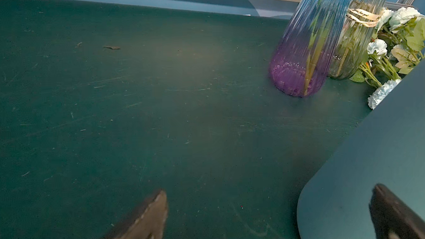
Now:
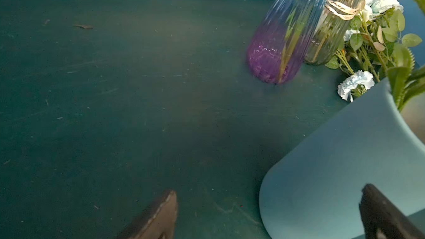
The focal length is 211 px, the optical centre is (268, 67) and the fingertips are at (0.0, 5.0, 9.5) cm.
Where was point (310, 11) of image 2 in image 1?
[333, 16]
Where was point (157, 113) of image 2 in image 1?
[181, 125]
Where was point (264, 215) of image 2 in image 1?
[303, 237]
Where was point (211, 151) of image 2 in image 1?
[238, 165]
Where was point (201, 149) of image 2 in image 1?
[227, 163]
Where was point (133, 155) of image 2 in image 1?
[155, 168]
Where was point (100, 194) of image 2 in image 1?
[118, 211]
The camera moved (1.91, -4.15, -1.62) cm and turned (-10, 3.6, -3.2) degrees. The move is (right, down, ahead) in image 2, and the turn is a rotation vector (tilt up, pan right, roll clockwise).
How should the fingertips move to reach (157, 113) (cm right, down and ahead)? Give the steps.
Match in image 1: (181, 125)
Lens distortion: small
With the camera's turn undone = (181, 125) rotated by (10, -3.6, 3.2) degrees = (166, 83)
Shift in y = 83 - 113 = -30 px
Pixels from centre = 83 - 67 = 16 px
Depth = (focal length · move down - pixels from centre · move ahead) / shift = (211 · (-4.15) - 16 · (-1.62)) / (-30) = (-875.65 - (-25.92)) / (-30) = -849.73 / (-30) = 28.3 cm
Right of the camera ≈ -14.9 cm
Down from the camera ≈ 5.7 cm
Offset = (right, down, depth) - fingertips = (-14.9, 5.7, 28.3) - (0.0, 5.0, 9.5) = (-14.9, 0.7, 18.8) cm
Would closing now pinch that exact spot? no
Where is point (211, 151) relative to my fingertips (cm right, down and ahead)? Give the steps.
Match in image 1: (238, 165)
Lens distortion: small
With the camera's turn undone = (238, 165) rotated by (10, -3.6, 3.2) degrees = (222, 122)
Shift in y = 122 - 151 = -29 px
Pixels from centre = 122 - 67 = 55 px
Depth = (focal length · move down - pixels from centre · move ahead) / shift = (211 · (-4.15) - 55 · (-1.62)) / (-29) = (-875.65 - (-89.1)) / (-29) = -786.55 / (-29) = 27.1 cm
Right of the camera ≈ -7.3 cm
Down from the camera ≈ 10.1 cm
Offset = (right, down, depth) - fingertips = (-7.3, 10.1, 27.1) - (0.0, 5.0, 9.5) = (-7.3, 5.1, 17.6) cm
Would closing now pinch that exact spot? no
